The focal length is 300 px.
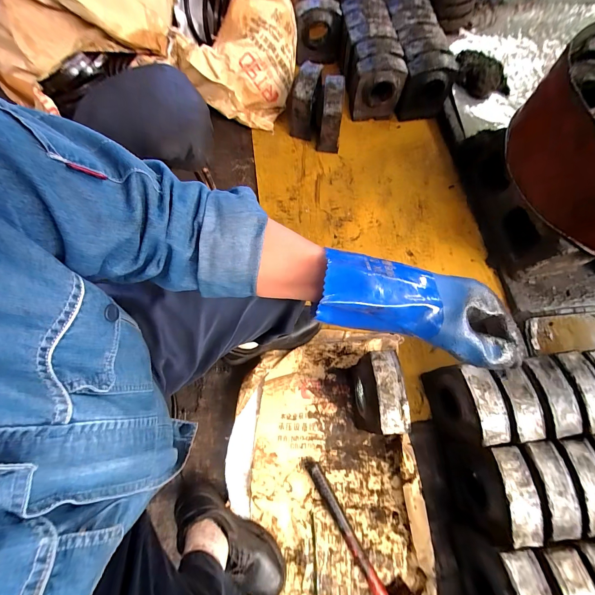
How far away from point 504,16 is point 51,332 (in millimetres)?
1585

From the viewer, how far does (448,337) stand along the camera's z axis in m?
0.284

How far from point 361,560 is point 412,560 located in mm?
106

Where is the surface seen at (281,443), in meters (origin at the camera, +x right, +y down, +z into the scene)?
(-0.035, 0.323, 0.690)

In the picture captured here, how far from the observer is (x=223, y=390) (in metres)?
0.747

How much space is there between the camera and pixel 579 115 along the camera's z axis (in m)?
0.547

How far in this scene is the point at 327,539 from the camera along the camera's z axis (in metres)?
0.648

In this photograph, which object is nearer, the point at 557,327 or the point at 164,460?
the point at 164,460

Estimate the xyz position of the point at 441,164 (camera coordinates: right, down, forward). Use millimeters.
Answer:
(450, -418, 916)

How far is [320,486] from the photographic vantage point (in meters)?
0.663

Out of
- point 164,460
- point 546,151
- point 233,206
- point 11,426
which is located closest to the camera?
point 11,426

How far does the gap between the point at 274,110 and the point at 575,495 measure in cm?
122.6

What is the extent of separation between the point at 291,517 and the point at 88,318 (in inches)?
24.96

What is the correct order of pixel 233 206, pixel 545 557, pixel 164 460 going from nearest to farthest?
pixel 233 206 → pixel 164 460 → pixel 545 557

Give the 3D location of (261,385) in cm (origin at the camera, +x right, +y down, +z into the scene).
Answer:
(-8.3, 19.9, 70.5)

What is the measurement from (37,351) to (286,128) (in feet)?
3.356

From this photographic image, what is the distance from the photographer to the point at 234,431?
675mm

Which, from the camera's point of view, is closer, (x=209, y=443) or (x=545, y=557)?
(x=545, y=557)

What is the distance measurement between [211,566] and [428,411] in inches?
21.02

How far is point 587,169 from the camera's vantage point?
55.6 cm

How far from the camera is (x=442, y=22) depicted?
3.206 feet

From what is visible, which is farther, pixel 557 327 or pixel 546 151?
pixel 557 327

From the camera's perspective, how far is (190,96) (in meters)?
0.668
